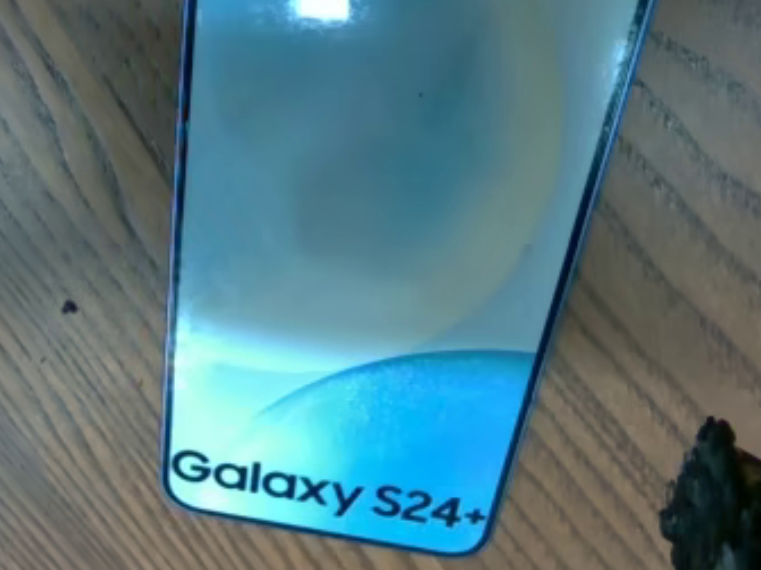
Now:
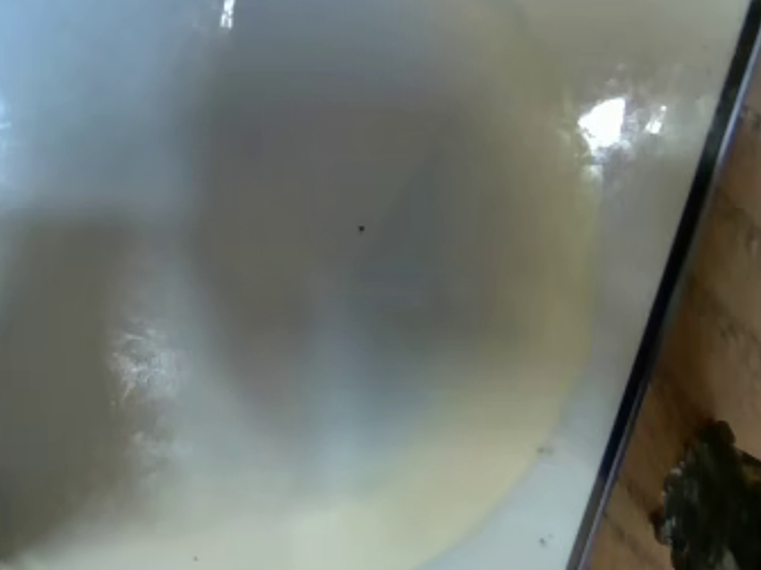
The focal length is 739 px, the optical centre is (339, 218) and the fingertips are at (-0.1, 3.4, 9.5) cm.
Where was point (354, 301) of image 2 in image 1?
[412, 146]
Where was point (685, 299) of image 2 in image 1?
[623, 158]
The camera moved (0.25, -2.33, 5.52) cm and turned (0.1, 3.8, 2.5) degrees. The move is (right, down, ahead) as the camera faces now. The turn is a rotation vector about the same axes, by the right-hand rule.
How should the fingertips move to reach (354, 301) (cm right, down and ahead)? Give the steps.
In image 1: (412, 146)
Lens distortion: small
With the camera's turn undone = (412, 146) rotated by (-0.1, -3.8, -2.5) degrees = (360, 146)
Disparity in y = 146 - 301 = -155 px
Pixels from centre = 146 - 218 = -72 px
Depth = (focal length · move down - pixels from centre · move ahead) / disparity = (739 · (-2.33) - (-72) · 5.52) / (-155) = (-1721.87 - (-397.44)) / (-155) = -1324.43 / (-155) = 8.5 cm
Right of the camera = (x - centre x) · depth / focal length = (354 - 339) · 8.5 / 739 = 0.2 cm
Down from the camera = (y - centre y) · depth / focal length = (301 - 218) · 8.5 / 739 = 1.0 cm
From the fingertips = (right, down, depth) - fingertips = (0.2, 1.0, 8.5) - (-0.1, 3.4, 9.5) = (0.3, -2.4, -1.0) cm
Between the fingers? no
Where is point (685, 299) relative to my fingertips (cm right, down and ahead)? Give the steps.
In image 1: (623, 158)
Lens distortion: small
With the camera's turn undone = (623, 158) rotated by (-0.1, -3.8, -2.5) degrees = (565, 150)
Disparity in y = 150 - 299 = -149 px
Pixels from centre = 150 - 218 = -68 px
Depth = (focal length · move down - pixels from centre · move ahead) / disparity = (739 · (-2.33) - (-68) · 5.52) / (-149) = (-1721.87 - (-375.36)) / (-149) = -1346.51 / (-149) = 9.0 cm
Right of the camera = (x - centre x) · depth / focal length = (685 - 339) · 9.0 / 739 = 4.2 cm
Down from the camera = (y - centre y) · depth / focal length = (299 - 218) · 9.0 / 739 = 1.0 cm
From the fingertips = (right, down, depth) - fingertips = (4.2, 1.0, 9.0) - (-0.1, 3.4, 9.5) = (4.3, -2.4, -0.5) cm
Between the fingers? no
